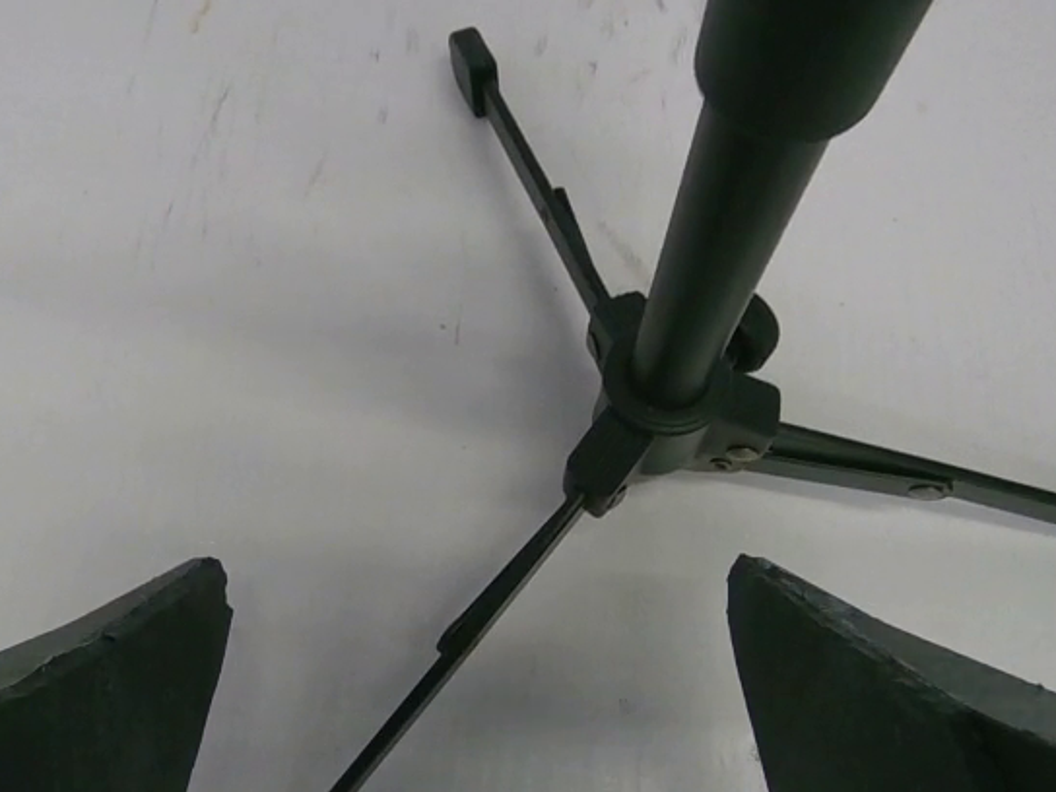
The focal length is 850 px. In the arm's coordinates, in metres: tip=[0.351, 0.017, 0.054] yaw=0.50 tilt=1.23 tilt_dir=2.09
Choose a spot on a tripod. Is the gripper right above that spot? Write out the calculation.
Tripod: at (796, 59)
Spot straight below the gripper: (488, 610)
Gap right in the picture ≈ 0.034 m
Gap up in the picture ≈ 0.029 m
Picture right, in the arm's axes = (cos(yaw), sin(yaw)) = (cos(0.50), sin(0.50)) = (0.878, 0.479)
Picture up, in the arm's axes = (-sin(yaw), cos(yaw)) = (-0.479, 0.878)
Move = gap right * picture right + gap up * picture up = 0.034 * (0.878, 0.479) + 0.029 * (-0.479, 0.878) = (0.016, 0.042) m
Goal = tip + move = (0.351, 0.017) + (0.016, 0.042) = (0.367, 0.059) m
Distance to move = sqrt(0.016^2 + 0.042^2) = 0.045 m
Lined up (within 0.02 m)? 0.045 >= 0.02, so no
